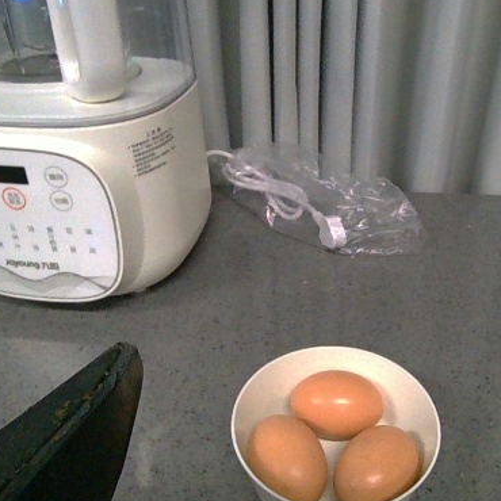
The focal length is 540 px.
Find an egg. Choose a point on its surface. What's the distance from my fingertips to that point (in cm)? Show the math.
Where the fingertips would meet: at (349, 361), depth: about 10.0 cm
Egg: at (379, 463), depth: about 28.3 cm
Forward = object depth - fingertip depth = 28.3 - 10.0 = 18.3 cm
Right of the fingertips: about 3.1 cm
Down from the fingertips: about 9.5 cm
Straight-line distance = sqrt(forward^2 + right^2 + down^2) = sqrt(18.3^2 + 3.1^2 + 9.5^2) = 20.9 cm
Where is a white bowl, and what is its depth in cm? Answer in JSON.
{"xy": [266, 396], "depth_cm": 33.6}
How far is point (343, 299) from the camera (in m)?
0.48
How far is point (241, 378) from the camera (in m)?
0.40
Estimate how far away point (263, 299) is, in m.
0.48
